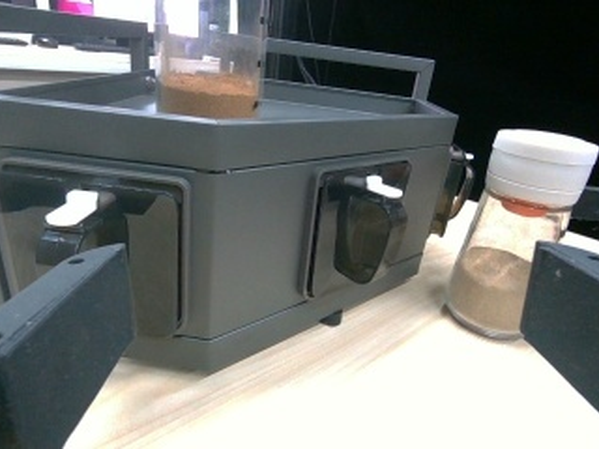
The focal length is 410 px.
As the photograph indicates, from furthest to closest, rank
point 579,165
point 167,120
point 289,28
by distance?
point 289,28, point 579,165, point 167,120

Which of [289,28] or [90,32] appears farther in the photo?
[289,28]

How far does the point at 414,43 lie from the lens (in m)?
1.15

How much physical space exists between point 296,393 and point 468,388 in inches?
3.40

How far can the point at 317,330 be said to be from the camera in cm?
23.1

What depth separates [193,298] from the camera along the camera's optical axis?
0.17 meters

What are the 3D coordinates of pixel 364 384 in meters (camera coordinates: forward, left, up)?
(0.194, -0.031, -0.076)

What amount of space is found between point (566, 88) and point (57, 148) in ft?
3.34

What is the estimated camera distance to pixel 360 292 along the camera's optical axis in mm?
254

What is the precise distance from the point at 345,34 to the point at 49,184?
136.7 centimetres

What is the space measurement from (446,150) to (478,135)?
880mm

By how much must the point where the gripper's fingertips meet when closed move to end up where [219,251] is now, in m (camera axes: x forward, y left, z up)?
(0.047, 0.040, -0.003)

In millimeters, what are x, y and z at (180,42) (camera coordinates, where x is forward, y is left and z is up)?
(169, 50, 76)

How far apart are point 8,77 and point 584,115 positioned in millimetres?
1694

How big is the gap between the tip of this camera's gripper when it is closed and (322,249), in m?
0.09

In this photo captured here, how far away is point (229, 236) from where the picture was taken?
161 millimetres

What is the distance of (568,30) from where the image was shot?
860mm

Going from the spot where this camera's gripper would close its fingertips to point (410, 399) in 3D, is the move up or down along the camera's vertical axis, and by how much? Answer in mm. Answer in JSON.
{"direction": "down", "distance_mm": 74}

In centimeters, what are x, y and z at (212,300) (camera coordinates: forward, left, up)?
(16.8, 3.6, -3.1)

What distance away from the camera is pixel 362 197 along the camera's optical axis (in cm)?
19.6

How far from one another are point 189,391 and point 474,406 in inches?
5.14

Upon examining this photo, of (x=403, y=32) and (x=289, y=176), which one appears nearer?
(x=289, y=176)

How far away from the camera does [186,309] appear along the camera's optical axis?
0.17 m

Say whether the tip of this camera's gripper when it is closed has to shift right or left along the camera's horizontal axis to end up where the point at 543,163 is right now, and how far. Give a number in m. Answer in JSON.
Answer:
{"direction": "right", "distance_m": 0.113}

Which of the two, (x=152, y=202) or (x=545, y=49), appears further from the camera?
(x=545, y=49)

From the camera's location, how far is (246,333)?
0.19 m

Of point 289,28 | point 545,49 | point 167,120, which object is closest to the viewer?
point 167,120
